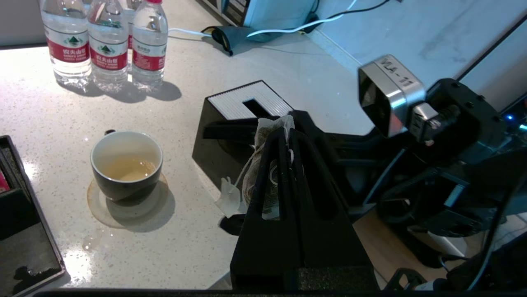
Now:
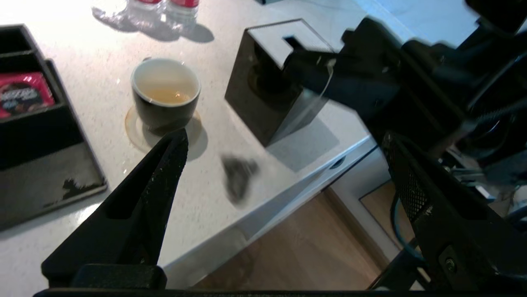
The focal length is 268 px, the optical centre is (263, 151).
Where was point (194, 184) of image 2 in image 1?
[161, 255]
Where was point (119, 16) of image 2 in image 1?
[84, 81]
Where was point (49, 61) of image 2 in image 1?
[5, 138]
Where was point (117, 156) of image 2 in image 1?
[77, 234]
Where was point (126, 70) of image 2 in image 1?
[90, 137]
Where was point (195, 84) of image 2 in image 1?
[159, 153]
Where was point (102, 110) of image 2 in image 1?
[63, 183]
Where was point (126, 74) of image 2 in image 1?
[90, 141]
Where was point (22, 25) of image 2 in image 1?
out of view
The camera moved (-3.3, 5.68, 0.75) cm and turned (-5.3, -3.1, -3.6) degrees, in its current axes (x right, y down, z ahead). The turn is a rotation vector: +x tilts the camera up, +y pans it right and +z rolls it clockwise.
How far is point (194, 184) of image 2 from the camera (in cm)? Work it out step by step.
Match in image 1: (161, 255)
Lens distortion: small
With the camera's turn undone = (161, 255) rotated by (5.3, 3.1, 3.6) degrees = (175, 220)
Disparity in y = 220 - 184 = 36 px
Pixels from centre = 220 - 151 = 69 px
Depth = (focal length × move down - pixels from centre × move ahead) / disparity = (268 × 5.68 - 69 × 0.75) / 36 = (1522.24 - 51.75) / 36 = 1470.49 / 36 = 40.8 cm
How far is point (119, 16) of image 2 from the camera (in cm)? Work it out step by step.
Match in image 1: (84, 81)
Lens distortion: small
With the camera's turn undone = (84, 81) rotated by (5.3, 3.1, 3.6) degrees = (105, 46)
Disparity in y = 46 - 16 = 30 px
Pixels from centre = 46 - 151 = -105 px
Depth = (focal length × move down - pixels from centre × move ahead) / disparity = (268 × 5.68 - (-105) × 0.75) / 30 = (1522.24 - (-78.75)) / 30 = 1600.99 / 30 = 53.4 cm
